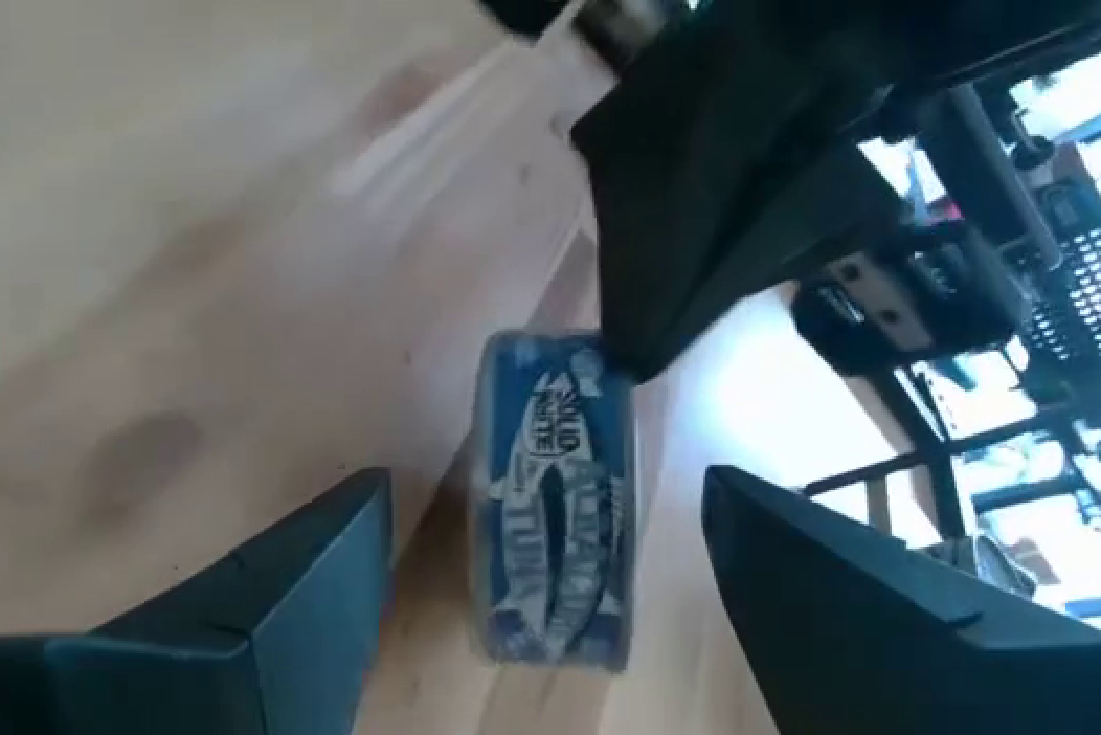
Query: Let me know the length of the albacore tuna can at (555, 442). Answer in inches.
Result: 2.6 inches
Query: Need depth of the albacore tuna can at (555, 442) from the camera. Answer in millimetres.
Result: 137 millimetres
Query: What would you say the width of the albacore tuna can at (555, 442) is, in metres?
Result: 0.032 metres
